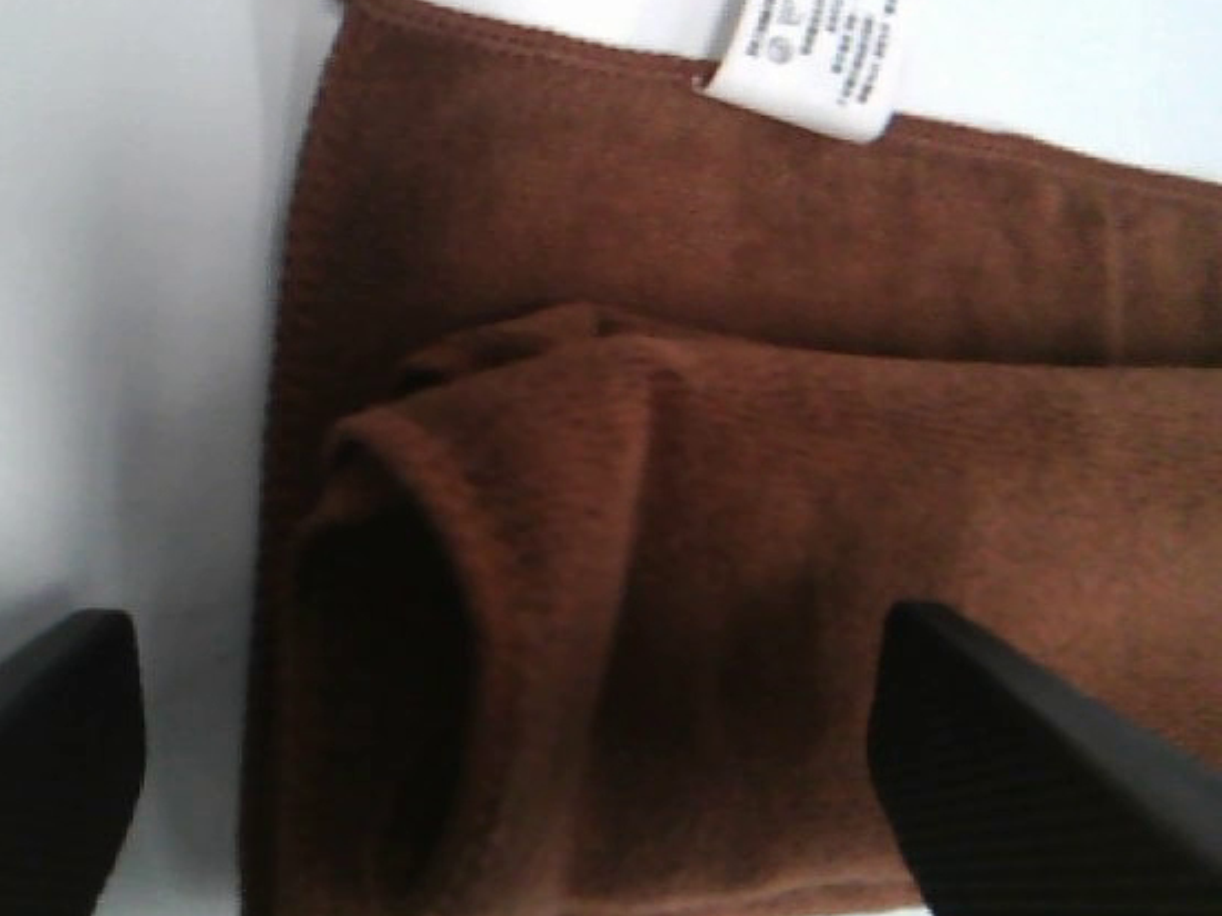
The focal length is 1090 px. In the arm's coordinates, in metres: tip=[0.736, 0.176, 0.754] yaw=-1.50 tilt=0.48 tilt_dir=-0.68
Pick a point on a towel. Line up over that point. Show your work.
Towel: at (662, 382)
Going straight down, the gripper lands at: (507, 682)
Offset right in the picture ≈ 0.018 m
Offset up in the picture ≈ 0.033 m
Picture right, in the arm's axes = (cos(yaw), sin(yaw)) = (cos(-1.50), sin(-1.50)) = (0.071, -0.997)
Picture up, in the arm's axes = (-sin(yaw), cos(yaw)) = (0.997, 0.071)
Move = offset right × picture right + offset up × picture up = 0.018 × (0.071, -0.997) + 0.033 × (0.997, 0.071) = (0.034, -0.016) m
Goal = tip + move = (0.736, 0.176) + (0.034, -0.016) = (0.770, 0.160) m
Length of the move = √(0.034² + (-0.016)²) = 0.038 m
Lined up to begin with (within 0.02 m)? 0.038 ≥ 0.02, so no
